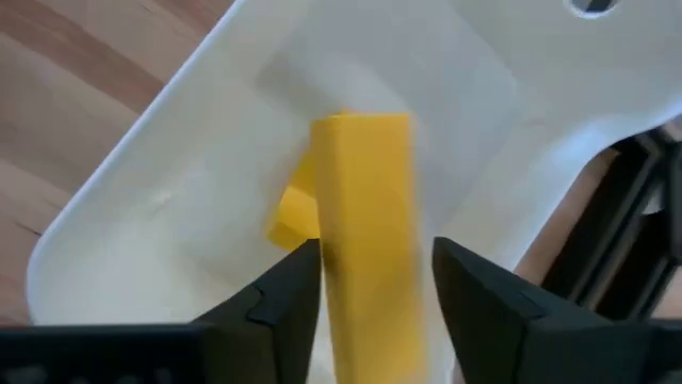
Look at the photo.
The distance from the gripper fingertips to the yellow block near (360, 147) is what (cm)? I estimate 4 cm.
